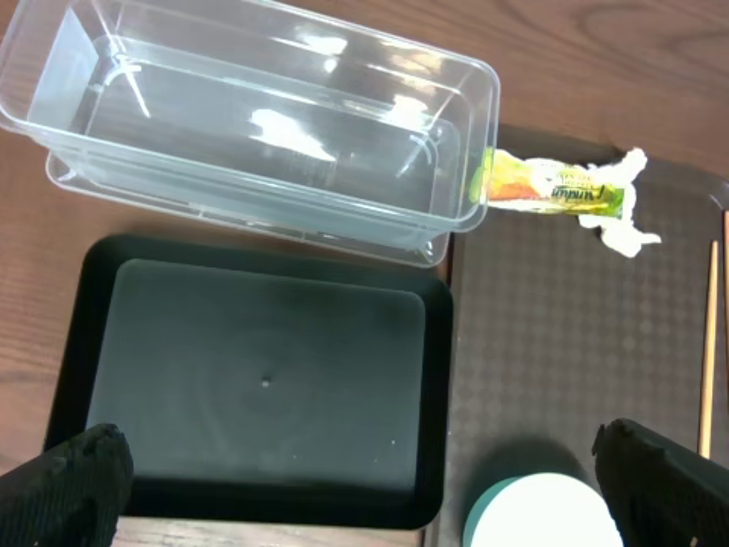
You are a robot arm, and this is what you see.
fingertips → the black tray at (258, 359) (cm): 30
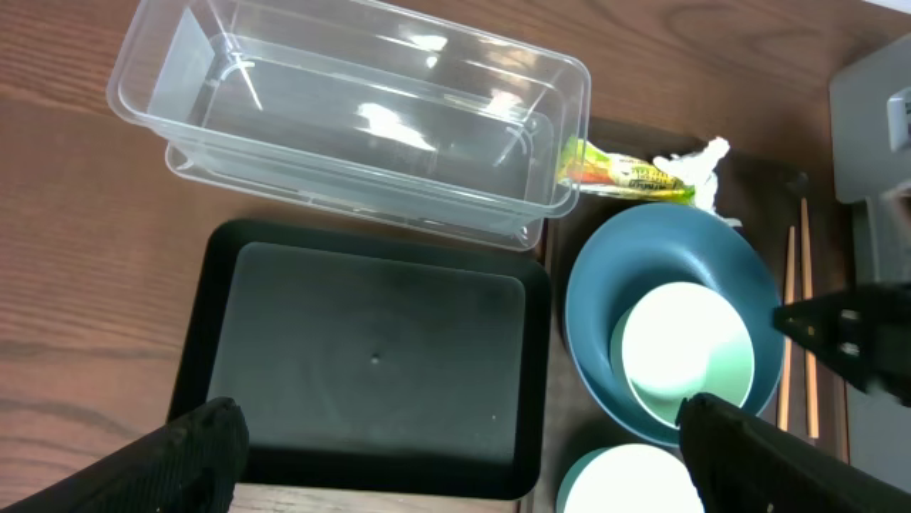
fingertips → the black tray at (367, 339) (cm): 30
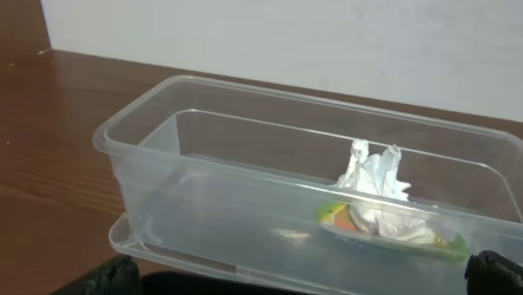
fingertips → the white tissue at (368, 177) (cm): 25
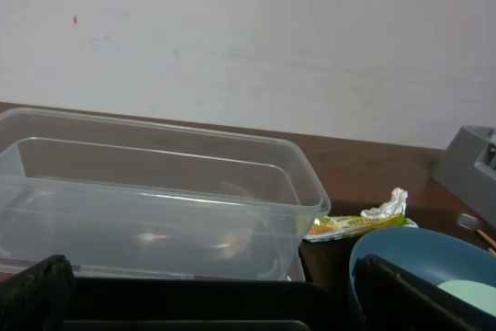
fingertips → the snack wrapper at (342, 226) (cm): 31
